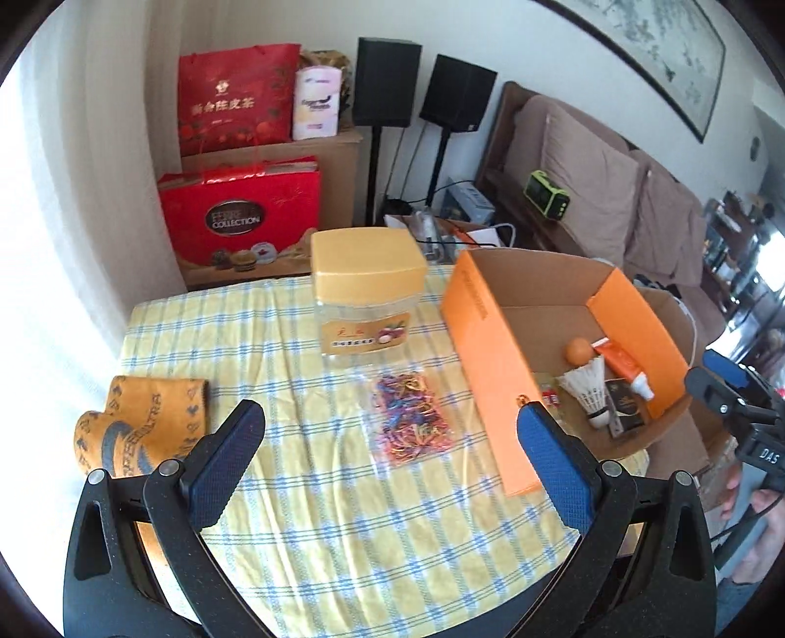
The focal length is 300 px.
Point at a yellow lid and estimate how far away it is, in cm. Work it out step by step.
Position in the image: (361, 266)
Endpoints: (312, 269), (426, 262)
Size in the image = sqrt((426 - 312)^2 + (269 - 262)^2) = 114 px
Actual size ≈ 8.7 cm
Depth = focal length * actual size / size in the image = 300 * 8.7 / 114 = 22.9 cm
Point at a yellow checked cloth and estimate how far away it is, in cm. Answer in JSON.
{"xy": [331, 544], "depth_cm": 18.6}
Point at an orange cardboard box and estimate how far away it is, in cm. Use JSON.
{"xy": [513, 306], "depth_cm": 40.6}
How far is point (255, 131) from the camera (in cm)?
45.0
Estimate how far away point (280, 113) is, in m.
0.447
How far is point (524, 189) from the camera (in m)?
0.775
